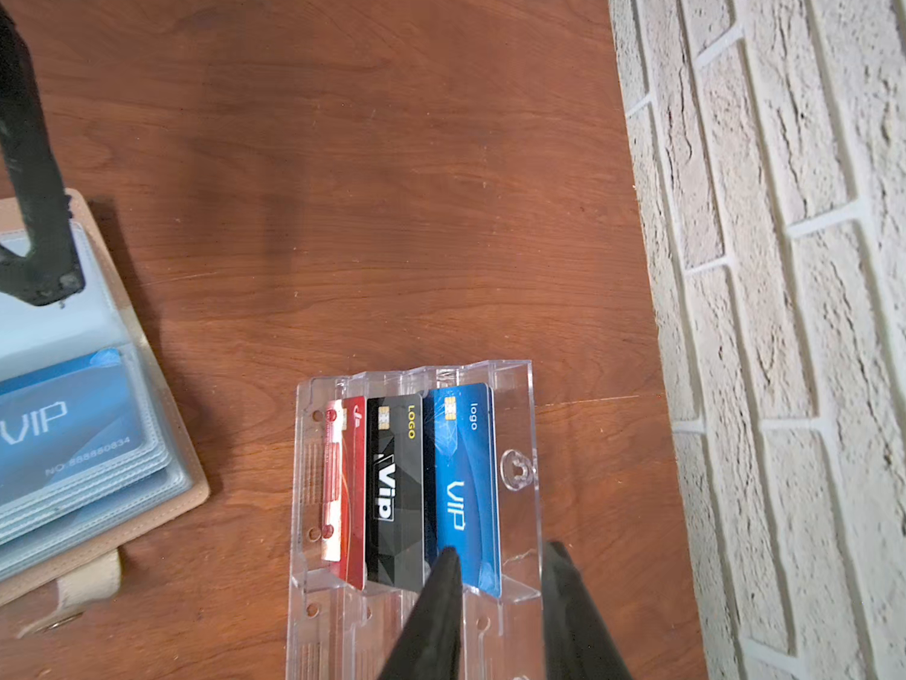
(1) How distant is the black VIP card at (394, 484) from the gripper fingertips, in centimeters?
Solution: 12.0 centimetres
(2) does the tool need to go right to center on the beige card holder at (159, 484)
Solution: no
(3) hmm, the red VIP card at (355, 484)... left of my hand or right?
Solution: left
(4) Robot, how far forward along the gripper's pointing direction is the red VIP card at (355, 484) from your fingertips, in centimeters?
Solution: 9.4 centimetres
